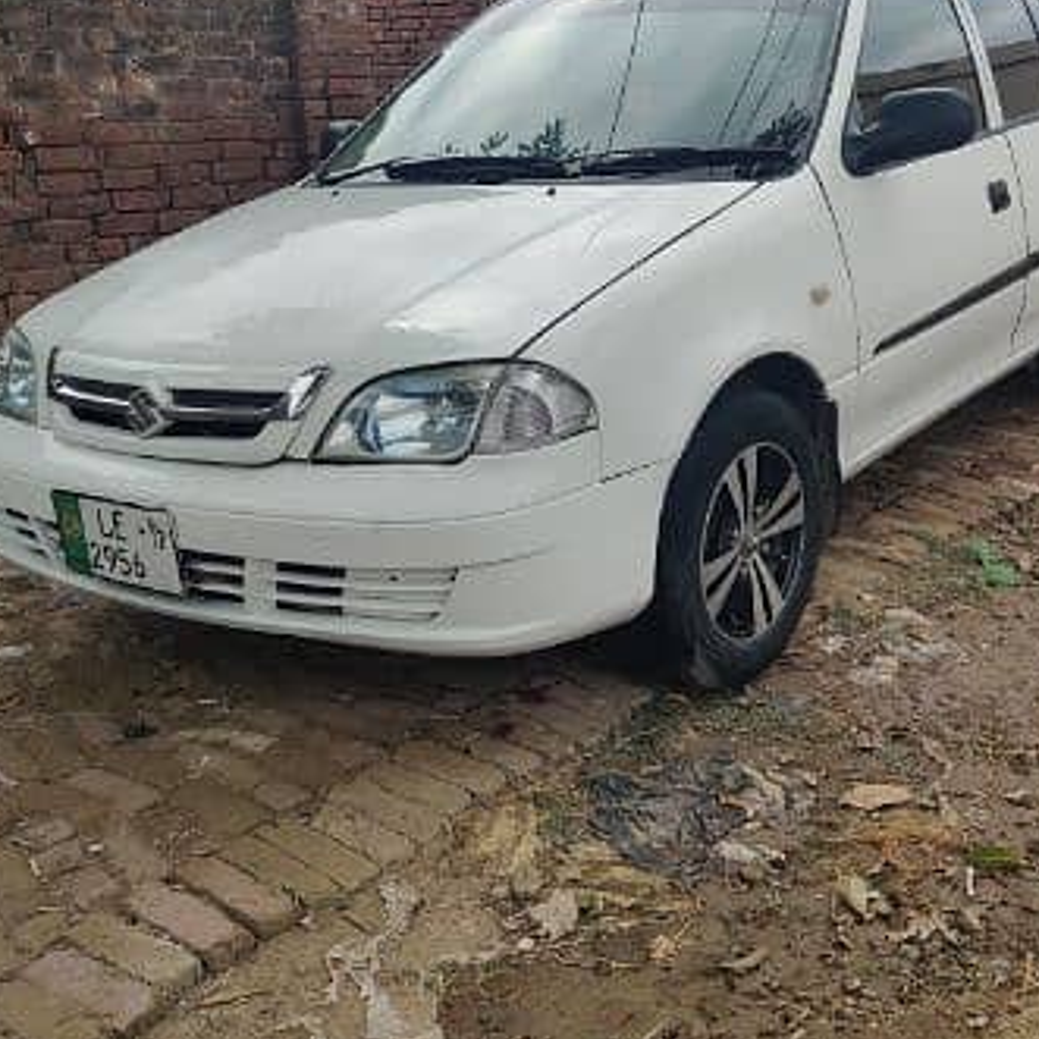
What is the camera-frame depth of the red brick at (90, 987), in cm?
223.6
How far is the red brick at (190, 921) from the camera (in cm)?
238.9
